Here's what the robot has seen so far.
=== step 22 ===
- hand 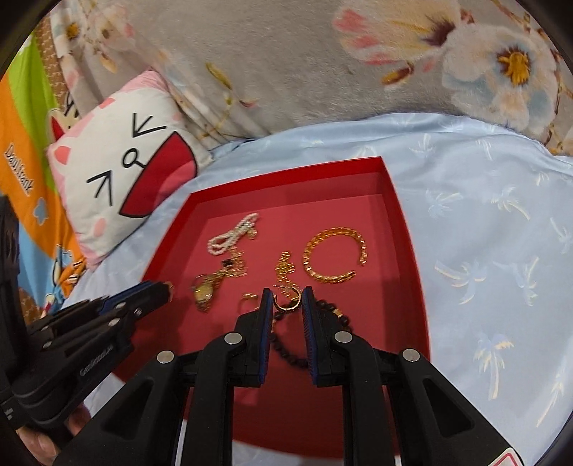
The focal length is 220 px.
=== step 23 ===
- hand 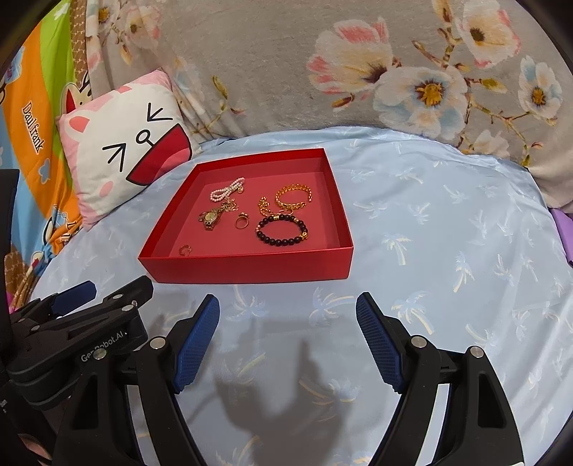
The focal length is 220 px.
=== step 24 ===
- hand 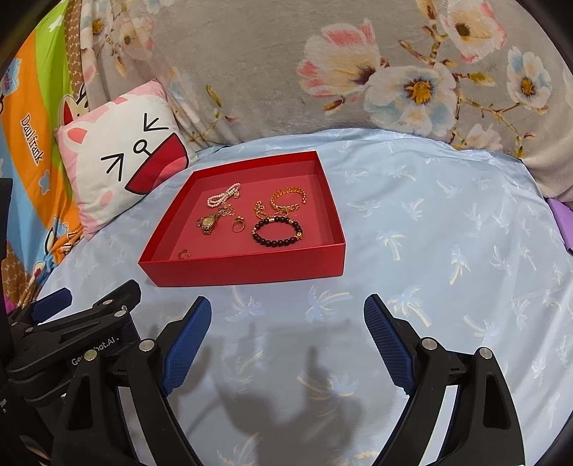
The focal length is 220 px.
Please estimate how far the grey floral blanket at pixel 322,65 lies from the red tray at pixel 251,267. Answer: Approx. 42 centimetres
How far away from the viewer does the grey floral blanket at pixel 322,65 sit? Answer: Approx. 34 centimetres
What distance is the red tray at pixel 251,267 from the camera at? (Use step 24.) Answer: Approx. 22 centimetres
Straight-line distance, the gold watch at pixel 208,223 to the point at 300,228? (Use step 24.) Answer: Approx. 14 centimetres
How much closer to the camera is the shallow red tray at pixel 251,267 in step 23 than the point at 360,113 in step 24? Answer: 20 centimetres
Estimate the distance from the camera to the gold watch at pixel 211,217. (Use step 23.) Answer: Approx. 31 centimetres
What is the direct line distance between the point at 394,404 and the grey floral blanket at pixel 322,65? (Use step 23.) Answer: Approx. 54 centimetres
